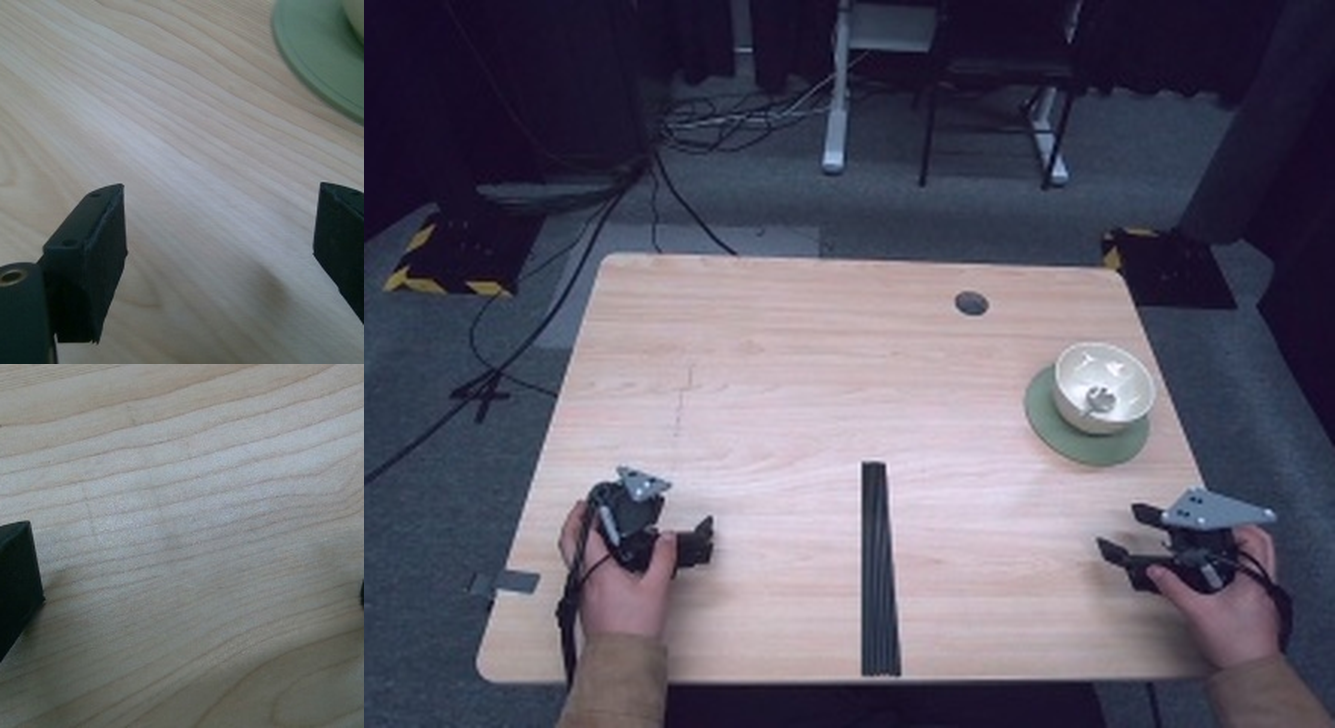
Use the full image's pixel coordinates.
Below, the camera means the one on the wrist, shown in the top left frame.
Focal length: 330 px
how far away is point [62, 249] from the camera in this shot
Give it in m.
Roughly 0.063 m.
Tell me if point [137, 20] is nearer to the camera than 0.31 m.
Yes
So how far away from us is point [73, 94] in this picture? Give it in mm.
Around 154 mm.
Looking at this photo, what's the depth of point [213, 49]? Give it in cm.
It's about 17.7 cm away.
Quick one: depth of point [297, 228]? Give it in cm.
Maybe 12.6 cm.
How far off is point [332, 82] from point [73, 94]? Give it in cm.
My estimate is 12.7 cm.
